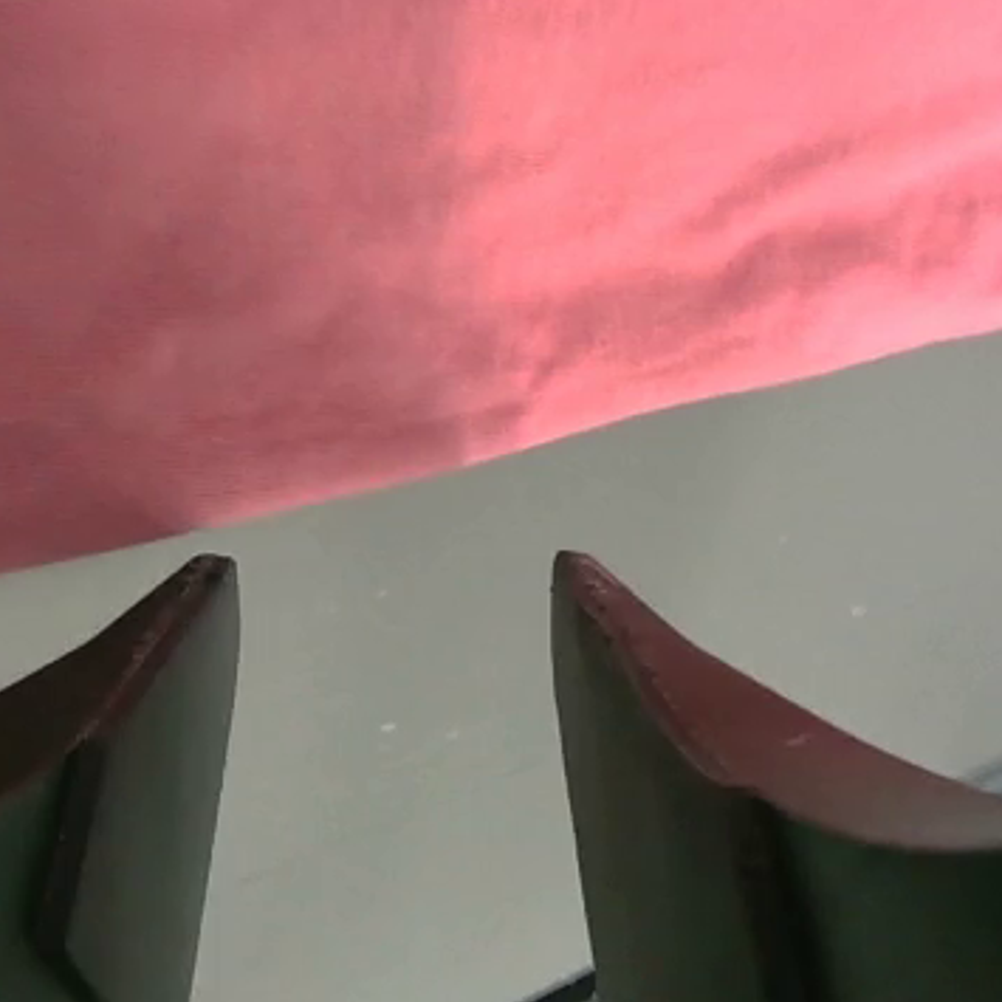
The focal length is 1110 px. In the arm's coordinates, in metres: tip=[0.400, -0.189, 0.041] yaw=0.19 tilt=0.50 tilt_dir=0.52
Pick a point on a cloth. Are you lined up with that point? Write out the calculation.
Cloth: pixel (40, 156)
Going straight down, the gripper lands at: (339, 503)
Offset right in the picture: about -0.030 m
Offset up in the picture: about 0.062 m
Picture right, in the arm's axes = (cos(yaw), sin(yaw)) = (cos(0.19), sin(0.19)) = (0.982, 0.189)
Picture up, in the arm's axes = (-sin(yaw), cos(yaw)) = (-0.189, 0.982)
Move = offset right * picture right + offset up * picture up = -0.030 * (0.982, 0.189) + 0.062 * (-0.189, 0.982) = (-0.041, 0.055) m
New position = tip + move = (0.400, -0.189) + (-0.041, 0.055) = (0.359, -0.134) m
Distance to move = sqrt((-0.041)^2 + 0.055^2) = 0.069 m
Lined up (within 0.02 m)? 0.069 >= 0.02, so no
